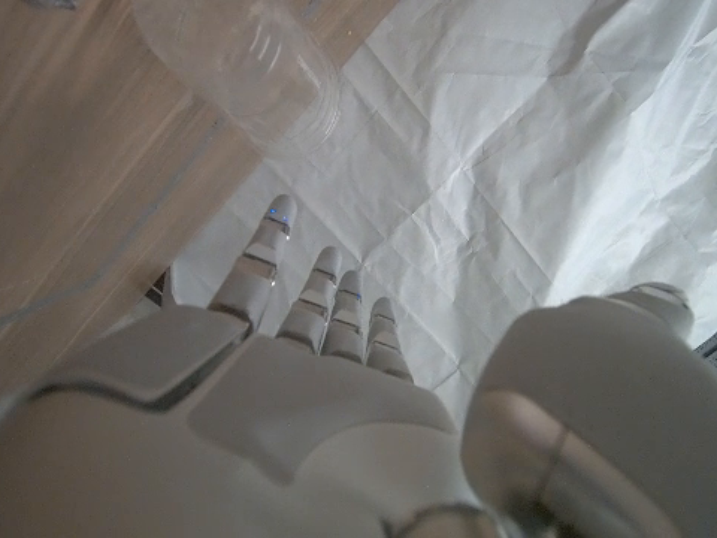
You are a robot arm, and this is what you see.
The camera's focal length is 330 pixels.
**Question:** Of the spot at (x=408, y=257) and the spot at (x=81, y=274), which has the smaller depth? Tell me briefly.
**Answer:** The nearer one is the spot at (x=81, y=274).

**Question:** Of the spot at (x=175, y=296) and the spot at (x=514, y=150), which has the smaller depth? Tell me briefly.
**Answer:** The nearer one is the spot at (x=514, y=150).

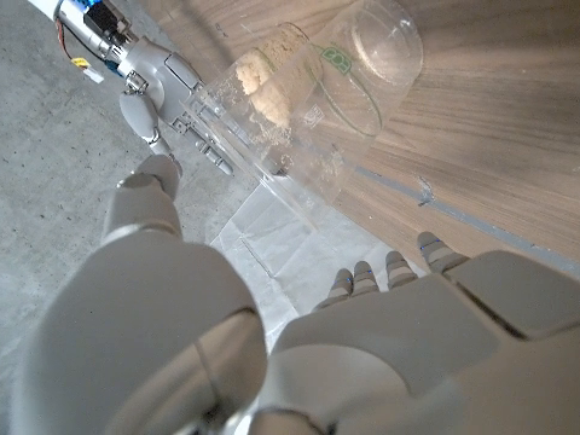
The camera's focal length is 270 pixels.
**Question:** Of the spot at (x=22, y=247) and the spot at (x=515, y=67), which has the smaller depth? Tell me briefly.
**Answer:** The nearer one is the spot at (x=515, y=67).

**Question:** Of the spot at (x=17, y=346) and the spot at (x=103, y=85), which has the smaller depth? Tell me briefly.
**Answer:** The nearer one is the spot at (x=103, y=85).

